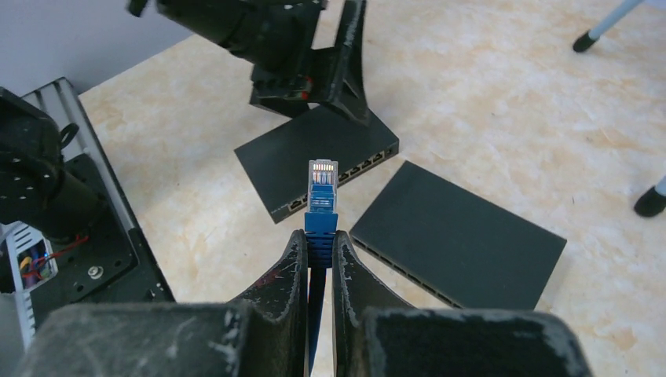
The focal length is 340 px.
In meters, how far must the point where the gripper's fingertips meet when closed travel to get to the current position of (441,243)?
0.18

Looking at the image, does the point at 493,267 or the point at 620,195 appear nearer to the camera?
the point at 493,267

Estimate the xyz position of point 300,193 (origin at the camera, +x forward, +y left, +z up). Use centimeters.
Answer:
(34.4, 3.3, -0.3)

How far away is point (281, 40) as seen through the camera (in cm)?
29.1

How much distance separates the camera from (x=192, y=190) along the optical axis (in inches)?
15.60

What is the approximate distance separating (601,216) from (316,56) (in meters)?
0.31

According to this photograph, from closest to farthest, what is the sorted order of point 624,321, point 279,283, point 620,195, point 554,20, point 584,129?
1. point 279,283
2. point 624,321
3. point 620,195
4. point 584,129
5. point 554,20

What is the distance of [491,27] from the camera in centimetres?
48.2

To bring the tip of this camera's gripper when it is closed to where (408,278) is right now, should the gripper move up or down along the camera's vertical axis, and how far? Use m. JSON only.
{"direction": "down", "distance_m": 0.057}

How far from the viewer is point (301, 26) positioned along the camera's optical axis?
0.30m

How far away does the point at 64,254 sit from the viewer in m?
0.36

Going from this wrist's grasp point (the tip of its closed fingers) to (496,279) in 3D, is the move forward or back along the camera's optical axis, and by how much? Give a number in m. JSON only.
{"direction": "forward", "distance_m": 0.126}

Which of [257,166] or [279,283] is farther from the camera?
[257,166]

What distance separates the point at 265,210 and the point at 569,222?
11.86 inches

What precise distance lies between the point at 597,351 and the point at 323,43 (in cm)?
48.3

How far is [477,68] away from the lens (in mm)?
443

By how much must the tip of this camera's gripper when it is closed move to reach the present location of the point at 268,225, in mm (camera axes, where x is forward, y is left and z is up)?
(209, 64, -15)

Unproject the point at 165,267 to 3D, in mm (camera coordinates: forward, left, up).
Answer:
(347, 173, -79)

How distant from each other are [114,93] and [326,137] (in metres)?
0.36

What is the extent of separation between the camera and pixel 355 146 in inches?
14.43

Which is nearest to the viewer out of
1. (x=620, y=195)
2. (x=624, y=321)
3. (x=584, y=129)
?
(x=624, y=321)

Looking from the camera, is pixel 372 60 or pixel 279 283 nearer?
pixel 279 283

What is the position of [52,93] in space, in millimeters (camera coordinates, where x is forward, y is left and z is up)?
(530, 444, 153)

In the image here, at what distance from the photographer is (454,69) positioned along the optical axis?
1.466 feet

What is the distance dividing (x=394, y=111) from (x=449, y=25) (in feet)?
0.63

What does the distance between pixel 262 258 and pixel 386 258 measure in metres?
0.12

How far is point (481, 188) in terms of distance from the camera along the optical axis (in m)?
0.35
